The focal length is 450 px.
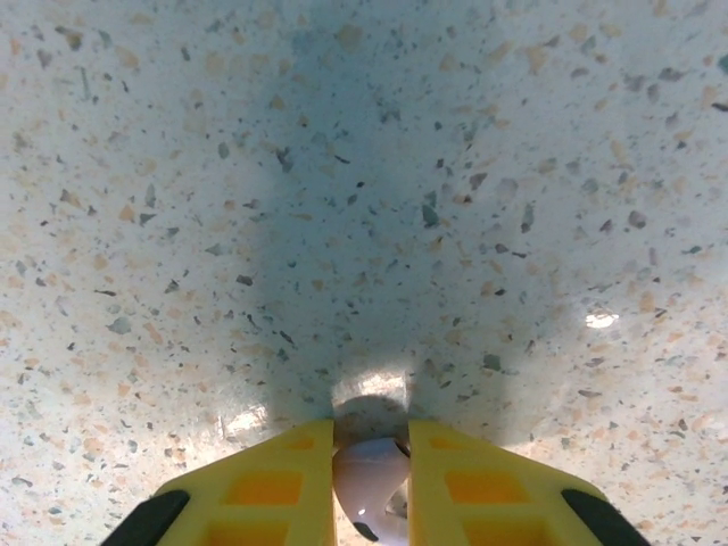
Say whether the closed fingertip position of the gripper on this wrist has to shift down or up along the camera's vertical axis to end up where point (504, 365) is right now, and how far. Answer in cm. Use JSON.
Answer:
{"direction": "up", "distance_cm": 1.8}

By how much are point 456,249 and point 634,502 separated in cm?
7.3

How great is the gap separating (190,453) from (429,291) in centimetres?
6.4

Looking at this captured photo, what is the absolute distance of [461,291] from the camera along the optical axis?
0.079 m

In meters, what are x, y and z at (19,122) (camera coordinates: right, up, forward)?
(-0.056, 0.025, 0.071)

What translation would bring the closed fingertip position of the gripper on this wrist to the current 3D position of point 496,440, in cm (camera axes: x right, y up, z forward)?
(2.6, 0.1, -0.1)

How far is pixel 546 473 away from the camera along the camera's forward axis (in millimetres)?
67

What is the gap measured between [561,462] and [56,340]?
0.106 metres

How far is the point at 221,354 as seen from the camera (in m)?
0.087

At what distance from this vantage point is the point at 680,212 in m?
0.072

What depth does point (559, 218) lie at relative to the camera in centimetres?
7.4

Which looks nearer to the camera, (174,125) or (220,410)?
(174,125)

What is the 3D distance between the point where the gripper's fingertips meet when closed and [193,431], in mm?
38

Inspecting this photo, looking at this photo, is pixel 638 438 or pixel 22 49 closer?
pixel 22 49

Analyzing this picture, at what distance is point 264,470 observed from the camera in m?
0.071

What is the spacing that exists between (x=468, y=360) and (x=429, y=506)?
0.031 m

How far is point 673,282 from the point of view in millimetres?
77

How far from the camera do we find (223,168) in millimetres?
73

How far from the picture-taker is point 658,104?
66mm

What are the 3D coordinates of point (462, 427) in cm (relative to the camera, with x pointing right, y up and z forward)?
(2.0, -3.1, 9.1)

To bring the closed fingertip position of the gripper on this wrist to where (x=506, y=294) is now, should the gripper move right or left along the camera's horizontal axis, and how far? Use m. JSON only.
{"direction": "right", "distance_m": 0.024}

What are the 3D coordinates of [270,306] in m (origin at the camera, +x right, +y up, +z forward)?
(-0.018, -0.005, 0.082)

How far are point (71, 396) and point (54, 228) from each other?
37 mm

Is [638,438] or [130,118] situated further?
[638,438]

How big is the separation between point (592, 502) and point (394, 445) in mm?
39
